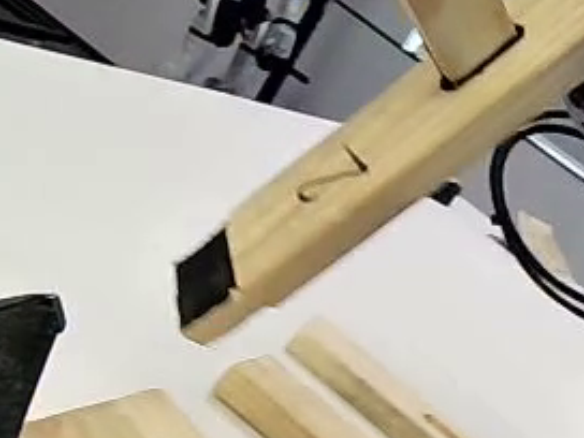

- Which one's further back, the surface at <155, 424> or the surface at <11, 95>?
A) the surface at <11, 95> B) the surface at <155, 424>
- A) the surface at <11, 95>
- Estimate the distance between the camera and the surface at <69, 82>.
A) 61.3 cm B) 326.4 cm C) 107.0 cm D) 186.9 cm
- A) 61.3 cm
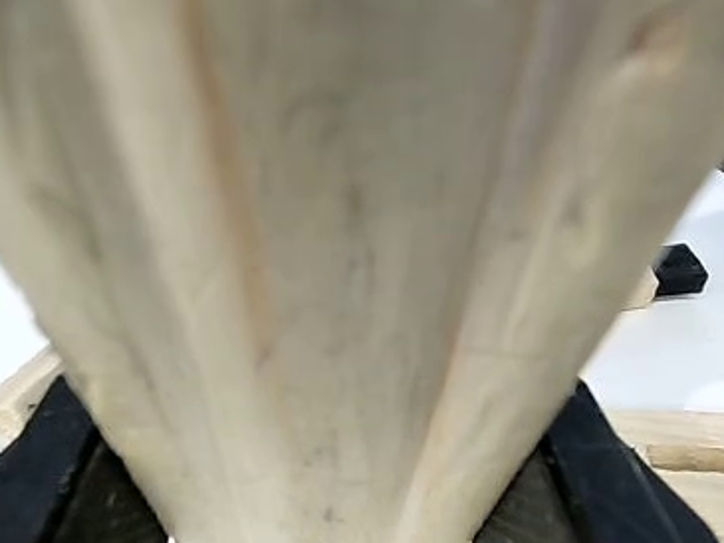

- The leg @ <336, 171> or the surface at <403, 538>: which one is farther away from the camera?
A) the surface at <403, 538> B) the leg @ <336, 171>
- A) the surface at <403, 538>
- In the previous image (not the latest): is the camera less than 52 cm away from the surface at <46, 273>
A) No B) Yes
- B) Yes
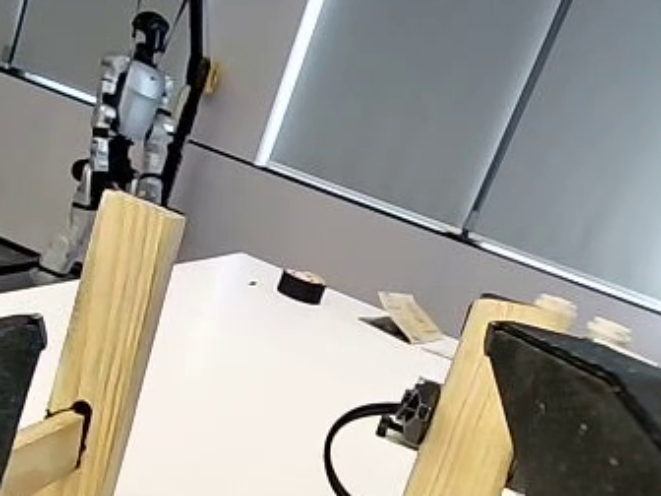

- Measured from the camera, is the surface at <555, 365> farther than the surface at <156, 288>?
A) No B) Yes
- A) No
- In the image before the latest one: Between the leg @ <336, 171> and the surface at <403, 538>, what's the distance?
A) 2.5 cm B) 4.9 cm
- B) 4.9 cm
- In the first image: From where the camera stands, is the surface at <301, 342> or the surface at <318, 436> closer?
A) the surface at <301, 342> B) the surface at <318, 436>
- B) the surface at <318, 436>
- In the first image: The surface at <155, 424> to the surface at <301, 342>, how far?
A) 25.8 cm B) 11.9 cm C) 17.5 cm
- C) 17.5 cm
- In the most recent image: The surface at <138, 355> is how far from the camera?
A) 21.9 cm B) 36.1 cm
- A) 21.9 cm
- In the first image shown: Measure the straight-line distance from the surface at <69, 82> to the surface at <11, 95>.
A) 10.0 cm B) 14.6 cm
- A) 10.0 cm
